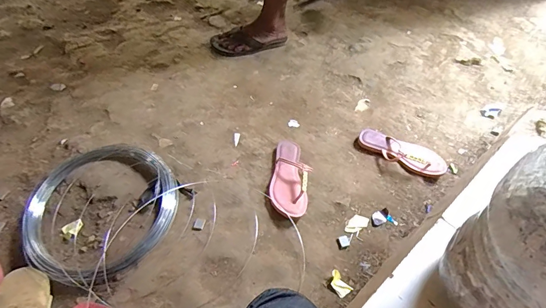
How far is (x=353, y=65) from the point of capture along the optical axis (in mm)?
1148

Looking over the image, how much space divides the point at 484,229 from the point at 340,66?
2.456 ft

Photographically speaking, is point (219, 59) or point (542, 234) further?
point (219, 59)

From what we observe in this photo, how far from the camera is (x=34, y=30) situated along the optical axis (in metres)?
1.231

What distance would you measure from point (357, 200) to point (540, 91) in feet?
2.487

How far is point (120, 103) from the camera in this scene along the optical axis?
3.345 feet

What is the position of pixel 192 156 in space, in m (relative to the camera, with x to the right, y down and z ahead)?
(-0.207, 0.006, 0.925)

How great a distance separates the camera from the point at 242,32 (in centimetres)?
115.4

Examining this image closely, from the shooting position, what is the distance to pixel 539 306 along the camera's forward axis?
0.427 metres

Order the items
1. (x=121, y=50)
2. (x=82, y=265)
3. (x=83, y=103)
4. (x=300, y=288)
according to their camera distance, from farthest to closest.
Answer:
(x=121, y=50) → (x=83, y=103) → (x=82, y=265) → (x=300, y=288)

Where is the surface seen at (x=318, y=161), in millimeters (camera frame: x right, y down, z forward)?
(117, 20, 931)

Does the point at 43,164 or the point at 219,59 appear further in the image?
the point at 219,59

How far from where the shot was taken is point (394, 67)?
113.7 centimetres

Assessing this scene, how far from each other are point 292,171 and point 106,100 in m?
0.577

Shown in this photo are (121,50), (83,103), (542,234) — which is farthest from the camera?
(121,50)

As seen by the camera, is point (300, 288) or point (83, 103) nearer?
point (300, 288)

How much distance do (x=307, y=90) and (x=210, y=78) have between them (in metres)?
0.298

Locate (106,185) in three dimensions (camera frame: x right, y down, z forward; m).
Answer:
(-0.403, 0.075, 0.864)

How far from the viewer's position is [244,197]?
2.779 ft

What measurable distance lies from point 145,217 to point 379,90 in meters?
0.756

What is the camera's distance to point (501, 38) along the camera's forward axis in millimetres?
1272

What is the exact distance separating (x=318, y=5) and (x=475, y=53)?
564 mm

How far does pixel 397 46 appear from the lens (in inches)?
47.16
